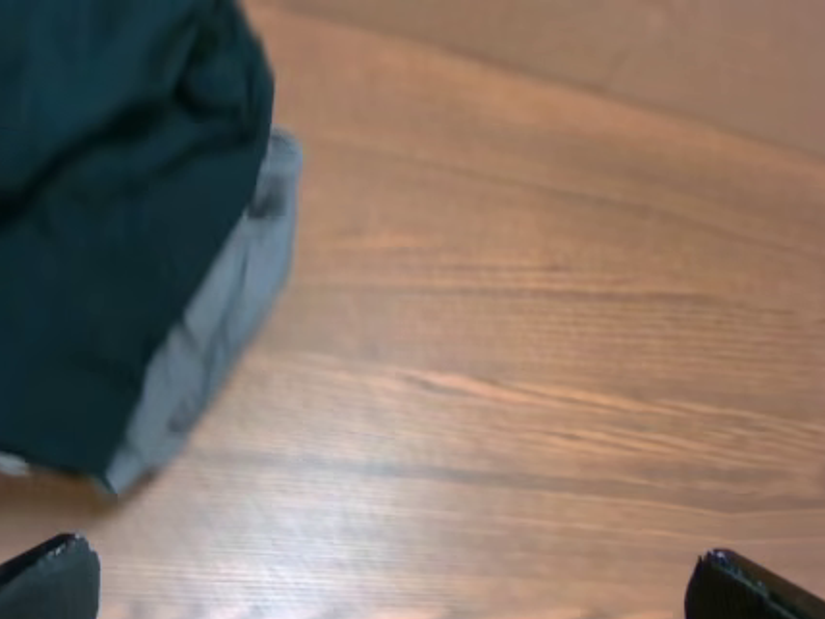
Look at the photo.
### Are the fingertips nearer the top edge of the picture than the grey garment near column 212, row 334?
No.

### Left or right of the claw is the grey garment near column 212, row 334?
Left.

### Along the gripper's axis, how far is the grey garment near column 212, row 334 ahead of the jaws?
223 millimeters.

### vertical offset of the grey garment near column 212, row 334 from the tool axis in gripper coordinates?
Down by 63 millimeters.

